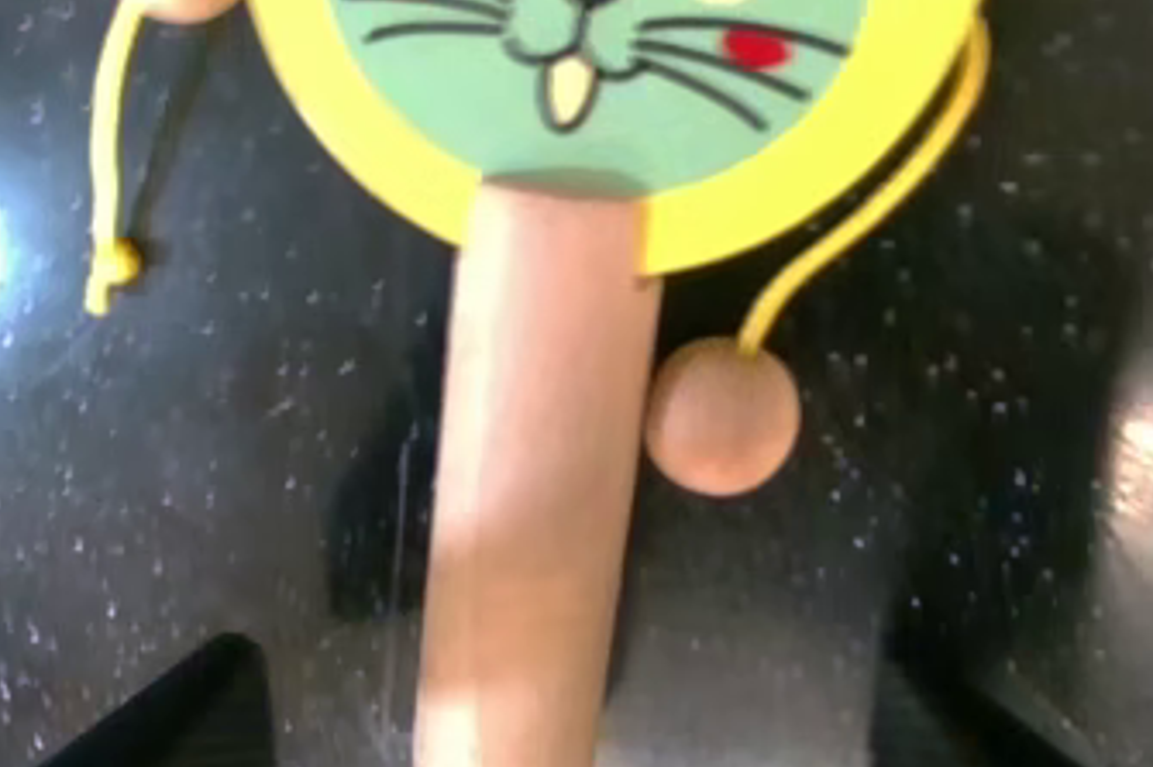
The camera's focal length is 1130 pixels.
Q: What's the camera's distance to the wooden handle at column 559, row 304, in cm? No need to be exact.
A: About 8 centimetres
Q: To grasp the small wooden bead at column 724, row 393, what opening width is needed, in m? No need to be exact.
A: About 0.01 metres
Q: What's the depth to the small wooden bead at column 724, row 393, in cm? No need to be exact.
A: About 8 centimetres
